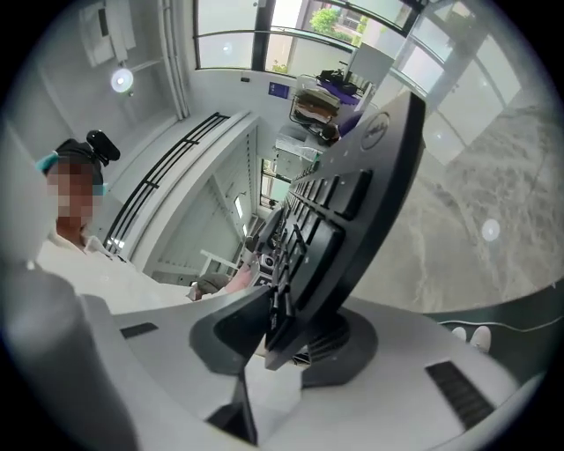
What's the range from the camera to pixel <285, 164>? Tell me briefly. The camera is separated from pixel <285, 164> by 339.0 centimeters.
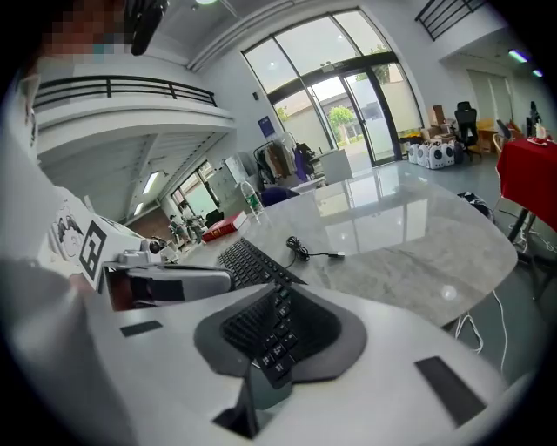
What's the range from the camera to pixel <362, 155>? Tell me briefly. The camera is separated from pixel <362, 155> by 266.6 centimeters.
